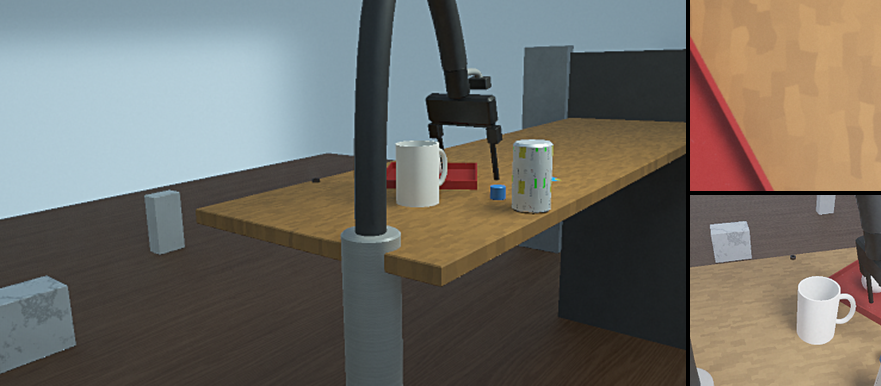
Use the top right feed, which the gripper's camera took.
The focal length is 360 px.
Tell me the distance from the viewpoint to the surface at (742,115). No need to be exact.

approx. 8 inches

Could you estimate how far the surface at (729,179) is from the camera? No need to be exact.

approx. 8 inches

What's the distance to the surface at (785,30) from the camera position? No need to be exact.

approx. 9 inches

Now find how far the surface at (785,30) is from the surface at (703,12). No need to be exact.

approx. 2 inches

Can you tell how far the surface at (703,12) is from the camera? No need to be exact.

approx. 9 inches

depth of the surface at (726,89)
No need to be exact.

approx. 8 inches

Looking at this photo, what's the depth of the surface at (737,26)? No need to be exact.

approx. 9 inches

